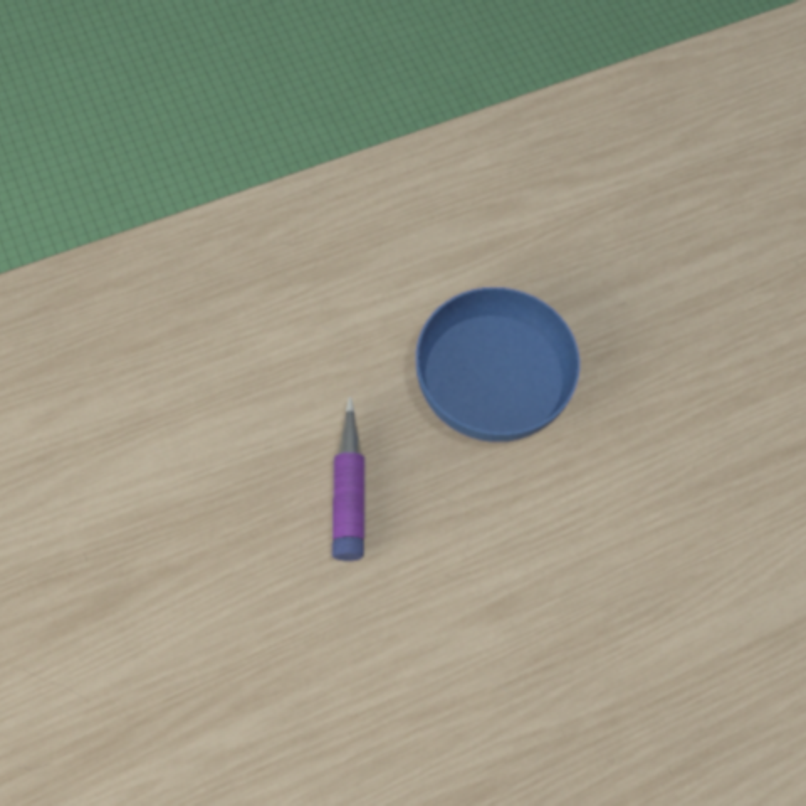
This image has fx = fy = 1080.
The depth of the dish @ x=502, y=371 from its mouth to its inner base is 2.2 centimeters.
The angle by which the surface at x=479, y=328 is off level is 0°.
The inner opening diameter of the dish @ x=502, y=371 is 8.6 centimeters.
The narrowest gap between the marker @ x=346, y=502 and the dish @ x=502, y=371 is 3.7 centimeters.
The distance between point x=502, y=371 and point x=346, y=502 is 11.7 centimeters.
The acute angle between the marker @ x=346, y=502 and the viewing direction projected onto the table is 4°.
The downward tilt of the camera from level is 66°.
